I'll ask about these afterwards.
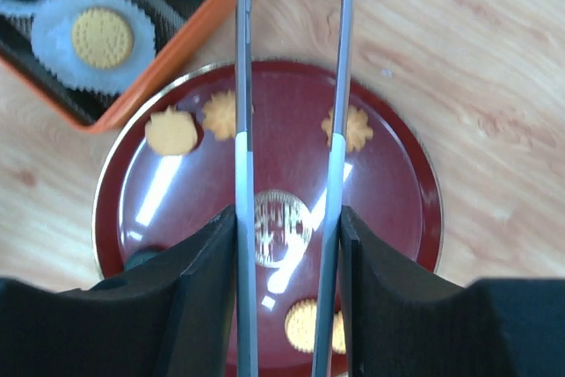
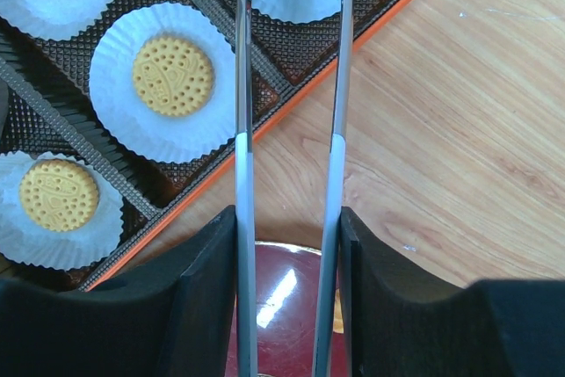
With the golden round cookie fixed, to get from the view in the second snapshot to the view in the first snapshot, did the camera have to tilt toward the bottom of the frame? yes
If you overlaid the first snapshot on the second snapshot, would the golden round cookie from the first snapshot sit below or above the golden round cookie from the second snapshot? above
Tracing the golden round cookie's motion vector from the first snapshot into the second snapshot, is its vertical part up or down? down
